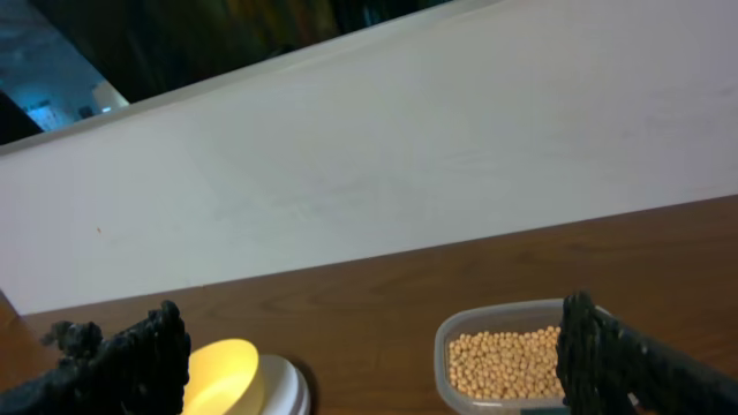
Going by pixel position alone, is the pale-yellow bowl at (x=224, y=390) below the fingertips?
Yes.
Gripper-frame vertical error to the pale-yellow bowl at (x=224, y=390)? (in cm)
30 centimetres down.
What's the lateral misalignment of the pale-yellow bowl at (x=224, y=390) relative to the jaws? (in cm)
16 centimetres left.
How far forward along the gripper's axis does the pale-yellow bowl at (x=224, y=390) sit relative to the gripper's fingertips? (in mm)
224 millimetres.
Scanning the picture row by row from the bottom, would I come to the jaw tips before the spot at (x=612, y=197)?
Yes.
